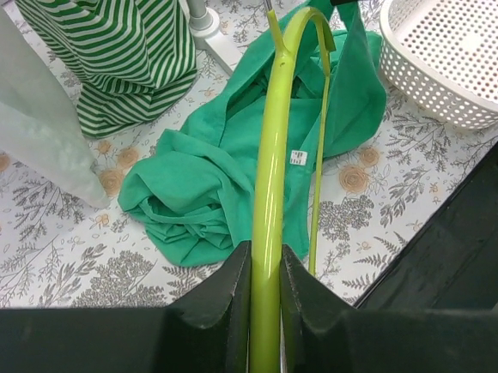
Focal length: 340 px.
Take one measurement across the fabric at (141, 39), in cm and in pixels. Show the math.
Physical size ~ 17.2 cm
Edge pixels: (67, 66), (186, 24)
Size in the image = sqrt((186 - 67)**2 + (66 - 24)**2) = 126 px
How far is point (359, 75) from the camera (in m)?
0.370
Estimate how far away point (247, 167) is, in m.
0.404
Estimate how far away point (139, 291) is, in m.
0.409
